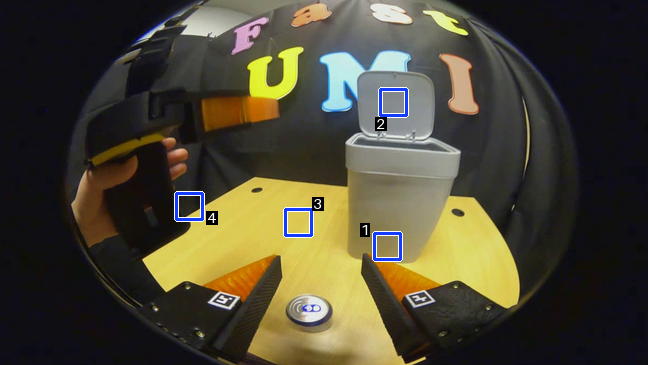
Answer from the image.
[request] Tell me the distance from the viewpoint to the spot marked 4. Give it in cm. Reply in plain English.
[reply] About 75.7 centimetres.
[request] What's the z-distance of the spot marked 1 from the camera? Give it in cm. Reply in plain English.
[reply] I'd estimate 30.7 centimetres.
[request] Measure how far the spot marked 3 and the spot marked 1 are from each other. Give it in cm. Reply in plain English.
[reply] Approximately 28.1 centimetres.
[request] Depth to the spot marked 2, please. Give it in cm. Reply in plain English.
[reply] I'd say 34.2 centimetres.
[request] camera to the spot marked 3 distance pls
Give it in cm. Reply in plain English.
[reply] About 49.5 centimetres.
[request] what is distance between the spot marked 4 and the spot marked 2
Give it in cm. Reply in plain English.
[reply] Straight line: 110.6 centimetres.
